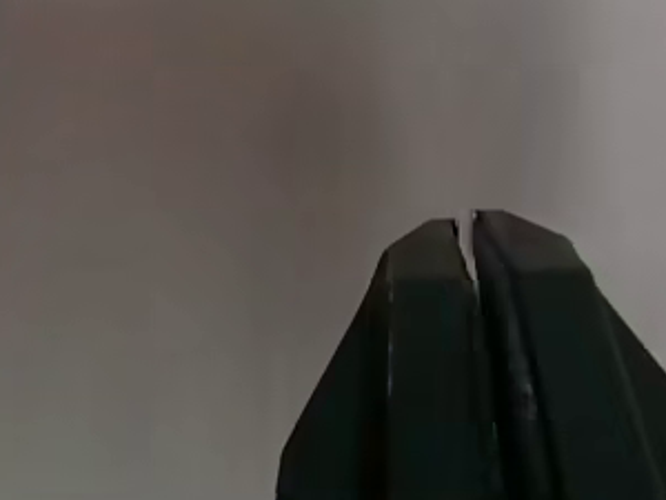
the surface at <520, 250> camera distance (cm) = 7.5
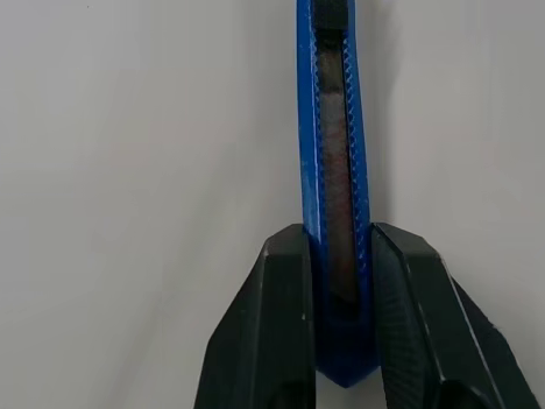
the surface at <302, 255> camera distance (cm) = 7.4
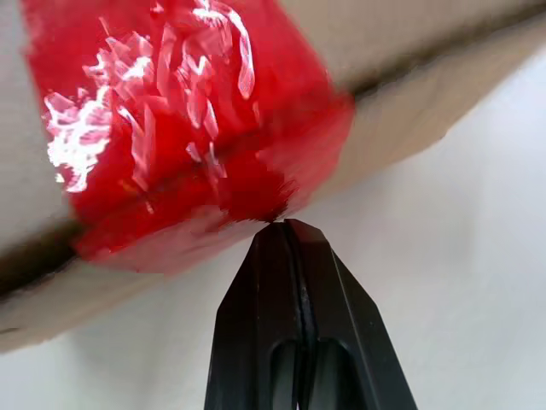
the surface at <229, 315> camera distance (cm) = 6.4
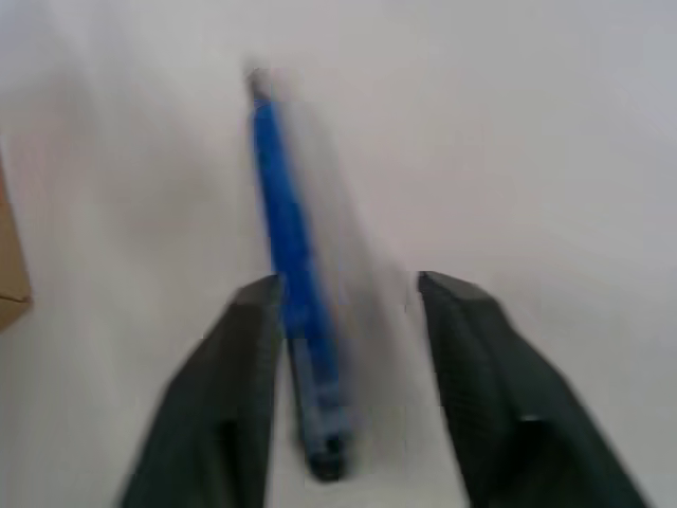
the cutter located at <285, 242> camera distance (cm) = 10.8
